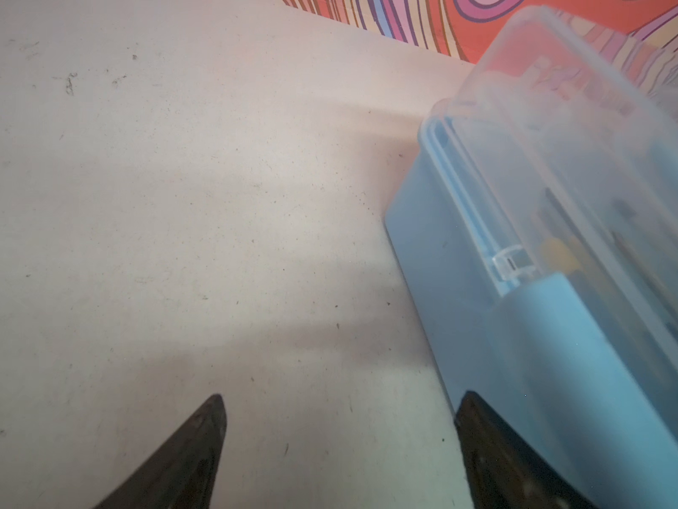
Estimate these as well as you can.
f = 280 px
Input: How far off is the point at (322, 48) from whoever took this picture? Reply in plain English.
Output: Close to 12.3in.
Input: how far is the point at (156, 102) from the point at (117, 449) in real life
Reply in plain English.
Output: Around 7.9in, point to point.
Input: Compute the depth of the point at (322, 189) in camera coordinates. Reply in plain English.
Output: That's 8.1in.
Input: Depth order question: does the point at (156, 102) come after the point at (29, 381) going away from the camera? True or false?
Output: True.
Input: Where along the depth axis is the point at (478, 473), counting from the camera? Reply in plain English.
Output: The point at (478, 473) sits about 3.1in away.
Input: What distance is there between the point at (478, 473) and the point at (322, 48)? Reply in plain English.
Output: The distance is about 14.2in.
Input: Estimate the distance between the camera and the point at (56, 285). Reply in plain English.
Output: 5.1in.
